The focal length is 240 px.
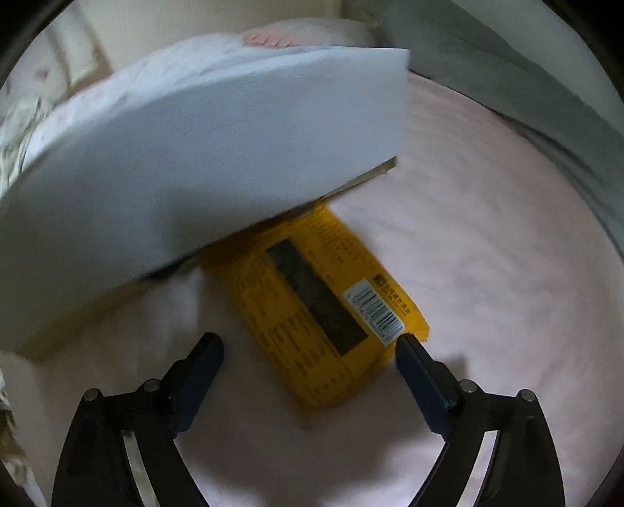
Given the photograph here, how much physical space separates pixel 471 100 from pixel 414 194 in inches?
16.55

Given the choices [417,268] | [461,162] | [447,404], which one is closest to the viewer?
[447,404]

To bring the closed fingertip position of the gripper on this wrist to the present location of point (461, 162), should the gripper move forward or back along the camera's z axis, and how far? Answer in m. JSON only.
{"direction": "forward", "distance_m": 0.038}

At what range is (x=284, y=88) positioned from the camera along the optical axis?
0.216 ft

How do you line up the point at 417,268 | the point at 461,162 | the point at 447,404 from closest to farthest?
the point at 447,404 → the point at 417,268 → the point at 461,162

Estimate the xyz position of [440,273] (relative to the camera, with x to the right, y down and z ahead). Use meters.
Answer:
(0.070, 0.001, 0.115)

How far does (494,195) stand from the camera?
146 millimetres

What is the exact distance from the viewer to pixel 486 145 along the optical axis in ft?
0.629

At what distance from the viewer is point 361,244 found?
12.4cm

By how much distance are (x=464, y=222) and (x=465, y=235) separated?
0.44 inches

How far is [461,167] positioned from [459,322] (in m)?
0.141

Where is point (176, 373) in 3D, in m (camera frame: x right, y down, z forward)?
(-0.049, 0.037, 0.073)

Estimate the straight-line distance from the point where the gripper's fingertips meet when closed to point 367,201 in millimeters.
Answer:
89

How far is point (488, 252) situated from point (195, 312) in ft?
0.568

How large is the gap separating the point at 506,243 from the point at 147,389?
0.210 metres

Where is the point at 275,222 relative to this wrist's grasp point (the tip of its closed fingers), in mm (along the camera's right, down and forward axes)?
(-20, -65, 5)

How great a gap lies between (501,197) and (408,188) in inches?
3.70

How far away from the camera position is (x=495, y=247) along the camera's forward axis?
0.395 ft

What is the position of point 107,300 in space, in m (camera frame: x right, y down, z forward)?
(-0.129, 0.018, 0.113)

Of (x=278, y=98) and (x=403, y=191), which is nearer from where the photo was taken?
(x=278, y=98)

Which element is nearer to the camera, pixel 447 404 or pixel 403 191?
pixel 447 404

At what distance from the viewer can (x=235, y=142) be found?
7.4 centimetres

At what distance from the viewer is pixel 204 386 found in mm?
82

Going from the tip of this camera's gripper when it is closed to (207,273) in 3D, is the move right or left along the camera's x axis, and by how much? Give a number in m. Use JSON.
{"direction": "left", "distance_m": 0.056}

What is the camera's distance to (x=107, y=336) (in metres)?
0.100

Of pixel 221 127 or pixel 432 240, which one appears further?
pixel 432 240

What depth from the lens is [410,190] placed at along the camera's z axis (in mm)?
146
